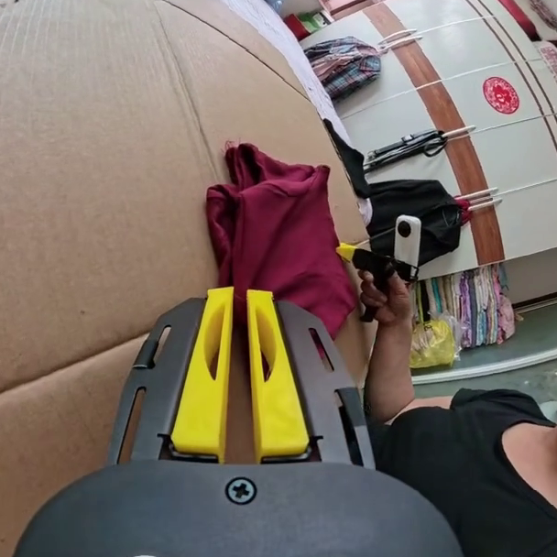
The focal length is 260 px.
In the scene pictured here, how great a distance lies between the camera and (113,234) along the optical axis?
0.532 feet

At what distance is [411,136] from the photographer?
2116mm

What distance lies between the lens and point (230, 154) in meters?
0.304

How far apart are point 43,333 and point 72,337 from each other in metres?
0.019

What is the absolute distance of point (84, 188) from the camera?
0.147 m

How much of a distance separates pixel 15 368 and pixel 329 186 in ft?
2.422

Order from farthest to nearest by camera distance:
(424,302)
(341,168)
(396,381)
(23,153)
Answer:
1. (424,302)
2. (341,168)
3. (396,381)
4. (23,153)

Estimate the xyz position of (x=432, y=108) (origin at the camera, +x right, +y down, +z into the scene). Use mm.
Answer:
(1587, -1655, 2026)

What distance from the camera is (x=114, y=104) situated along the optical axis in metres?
0.180

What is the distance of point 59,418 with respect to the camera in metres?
0.099

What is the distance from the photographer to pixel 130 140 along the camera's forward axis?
19.2 cm

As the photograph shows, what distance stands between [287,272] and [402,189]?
2322mm

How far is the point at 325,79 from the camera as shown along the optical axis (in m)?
2.164

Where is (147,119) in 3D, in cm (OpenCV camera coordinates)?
(-12.6, -16.6, 21.4)

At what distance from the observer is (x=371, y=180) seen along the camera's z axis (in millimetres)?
2444

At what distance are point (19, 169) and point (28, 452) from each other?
179 millimetres

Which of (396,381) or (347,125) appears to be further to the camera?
(347,125)

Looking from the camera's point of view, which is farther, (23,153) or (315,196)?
(315,196)

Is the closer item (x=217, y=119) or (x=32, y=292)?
(x=32, y=292)

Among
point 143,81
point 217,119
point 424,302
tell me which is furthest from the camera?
point 424,302

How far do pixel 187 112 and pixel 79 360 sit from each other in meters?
0.299

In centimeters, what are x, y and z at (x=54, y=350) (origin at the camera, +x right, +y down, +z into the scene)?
(-12.9, 4.1, 11.0)

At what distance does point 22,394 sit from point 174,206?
194 millimetres
